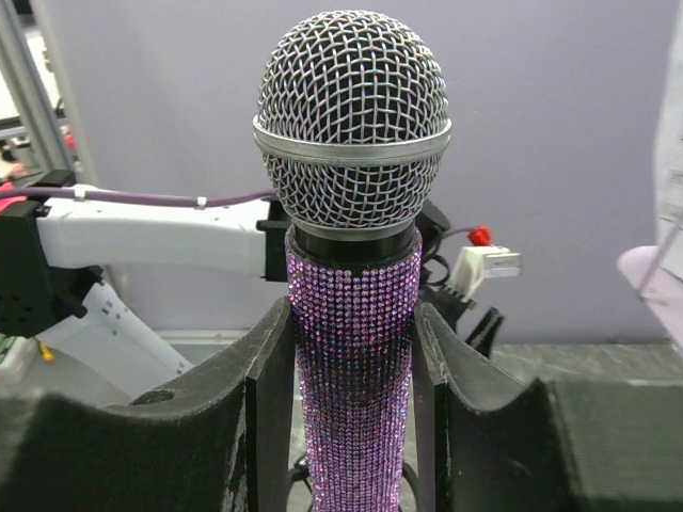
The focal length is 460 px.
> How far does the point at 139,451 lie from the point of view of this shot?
around 4.9 cm
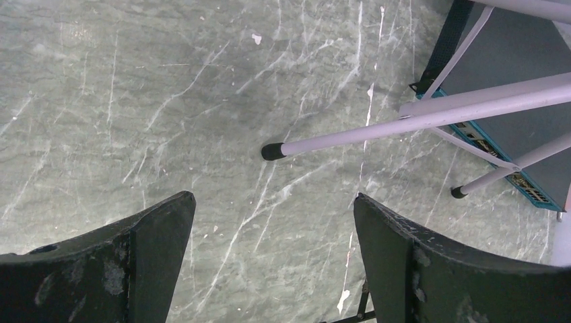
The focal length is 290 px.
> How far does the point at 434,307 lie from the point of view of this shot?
around 7.0 cm
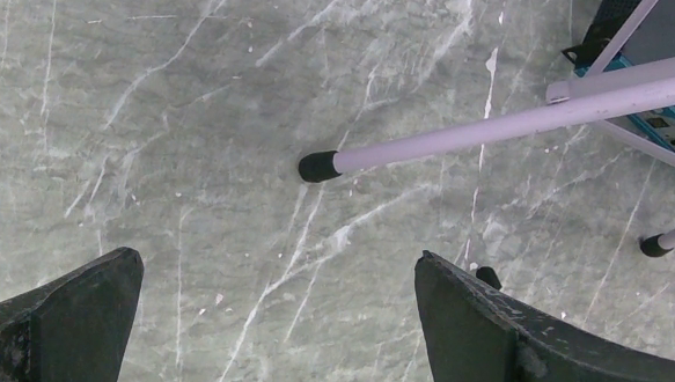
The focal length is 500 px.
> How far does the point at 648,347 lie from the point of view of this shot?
around 50.7 cm
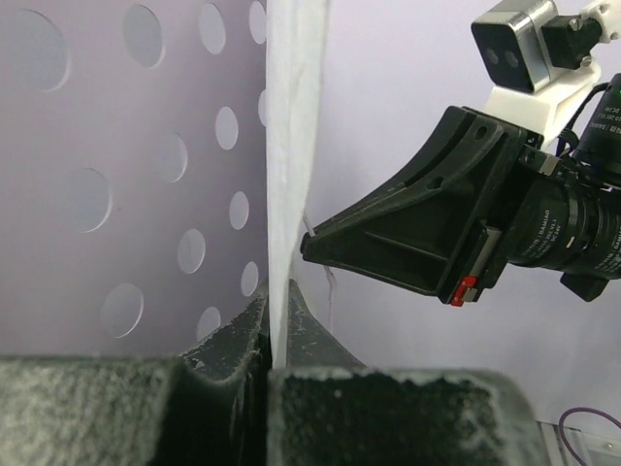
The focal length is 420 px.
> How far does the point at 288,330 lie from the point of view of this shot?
around 9.4 cm
